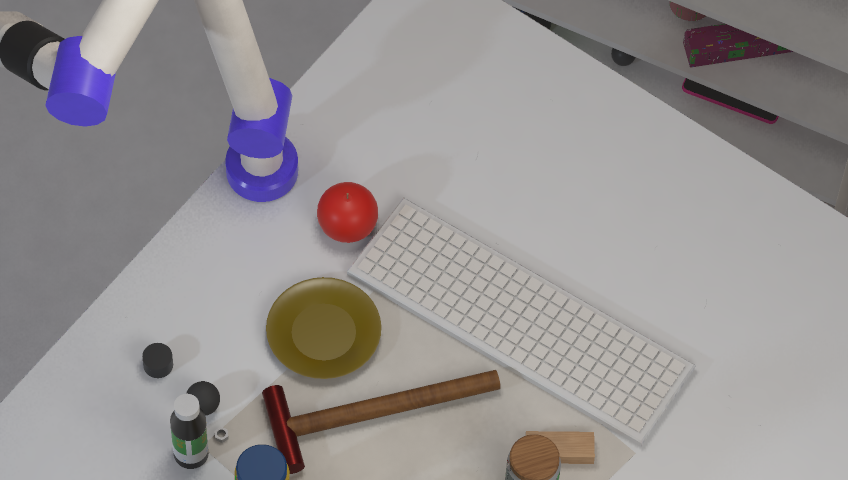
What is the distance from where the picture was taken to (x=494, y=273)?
12.969ft

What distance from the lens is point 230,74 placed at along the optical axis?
12.456 ft

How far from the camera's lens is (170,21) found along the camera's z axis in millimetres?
5268

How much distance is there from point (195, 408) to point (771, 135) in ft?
4.997

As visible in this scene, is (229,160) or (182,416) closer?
(182,416)

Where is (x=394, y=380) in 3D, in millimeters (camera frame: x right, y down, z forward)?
(-37, 174, 3893)

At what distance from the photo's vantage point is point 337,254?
3981mm

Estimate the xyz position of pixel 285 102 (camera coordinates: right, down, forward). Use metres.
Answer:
(-0.173, -0.171, 3.915)

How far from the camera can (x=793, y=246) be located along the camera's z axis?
13.129ft

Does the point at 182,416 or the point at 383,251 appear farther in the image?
the point at 383,251

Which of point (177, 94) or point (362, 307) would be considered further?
point (177, 94)

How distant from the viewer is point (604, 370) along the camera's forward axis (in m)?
3.888

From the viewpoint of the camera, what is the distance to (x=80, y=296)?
16.415ft

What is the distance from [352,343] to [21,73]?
574 millimetres

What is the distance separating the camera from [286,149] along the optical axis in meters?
4.016

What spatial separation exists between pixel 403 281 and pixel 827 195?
116.6 cm

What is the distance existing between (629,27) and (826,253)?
92.5 cm
